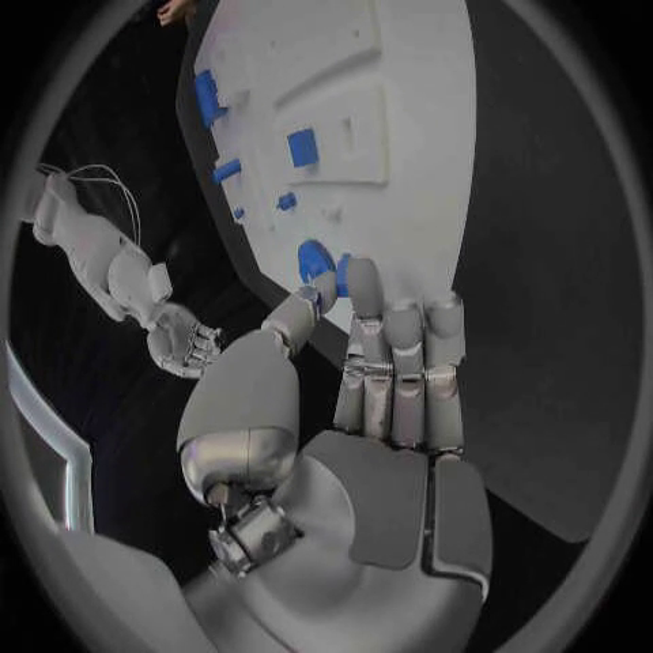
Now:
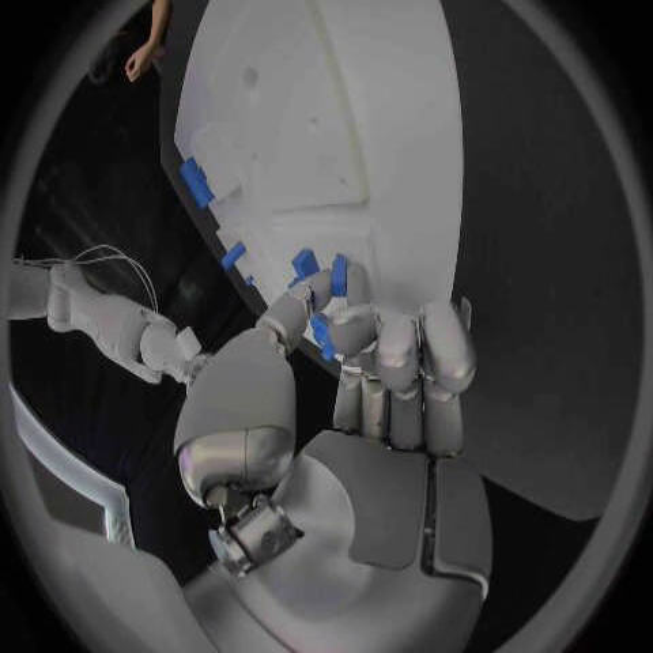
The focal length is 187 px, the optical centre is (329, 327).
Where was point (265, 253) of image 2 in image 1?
[261, 170]
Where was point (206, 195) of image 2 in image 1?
[212, 107]
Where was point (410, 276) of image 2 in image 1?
[427, 147]
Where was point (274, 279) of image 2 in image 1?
[265, 207]
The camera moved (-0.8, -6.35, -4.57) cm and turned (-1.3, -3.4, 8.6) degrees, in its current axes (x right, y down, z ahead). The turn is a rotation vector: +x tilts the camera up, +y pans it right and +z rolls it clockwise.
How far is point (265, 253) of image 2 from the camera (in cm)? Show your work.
In image 1: (261, 170)
Lens distortion: too large to triangulate
Depth ≈ 23.3 cm
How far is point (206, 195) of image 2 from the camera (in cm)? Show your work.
In image 1: (212, 107)
Lens distortion: too large to triangulate
Depth ≈ 19.4 cm
